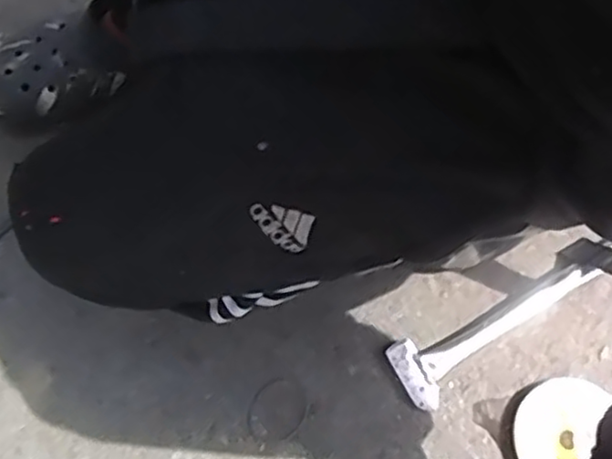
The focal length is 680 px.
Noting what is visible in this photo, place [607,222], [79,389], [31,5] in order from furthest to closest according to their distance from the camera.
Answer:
[31,5], [79,389], [607,222]

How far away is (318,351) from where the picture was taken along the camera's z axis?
618 millimetres

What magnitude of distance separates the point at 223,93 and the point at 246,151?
3.7cm

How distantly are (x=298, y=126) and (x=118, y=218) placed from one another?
0.409 feet

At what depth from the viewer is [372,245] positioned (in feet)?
1.374

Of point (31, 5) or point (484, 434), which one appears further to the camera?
point (31, 5)

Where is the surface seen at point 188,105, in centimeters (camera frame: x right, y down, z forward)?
(-7.0, -7.4, 39.5)

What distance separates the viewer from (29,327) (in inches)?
23.62

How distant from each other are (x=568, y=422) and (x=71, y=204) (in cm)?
44.8

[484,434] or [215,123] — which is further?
[484,434]

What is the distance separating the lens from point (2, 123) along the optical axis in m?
0.634

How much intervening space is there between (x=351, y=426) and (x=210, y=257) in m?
0.254

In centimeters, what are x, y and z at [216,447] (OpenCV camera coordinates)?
(-7.7, 18.6, 58.2)

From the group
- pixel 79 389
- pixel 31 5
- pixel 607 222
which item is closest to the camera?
pixel 607 222

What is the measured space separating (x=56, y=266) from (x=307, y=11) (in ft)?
0.764

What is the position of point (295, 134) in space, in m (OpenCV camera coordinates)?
(-0.007, -0.057, 0.402)

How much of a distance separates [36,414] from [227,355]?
0.556 ft

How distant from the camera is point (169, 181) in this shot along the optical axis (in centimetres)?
40.0

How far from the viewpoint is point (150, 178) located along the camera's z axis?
40.2 cm

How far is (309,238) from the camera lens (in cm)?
41.8

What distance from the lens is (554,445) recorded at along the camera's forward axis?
592mm

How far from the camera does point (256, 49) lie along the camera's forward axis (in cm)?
38.7
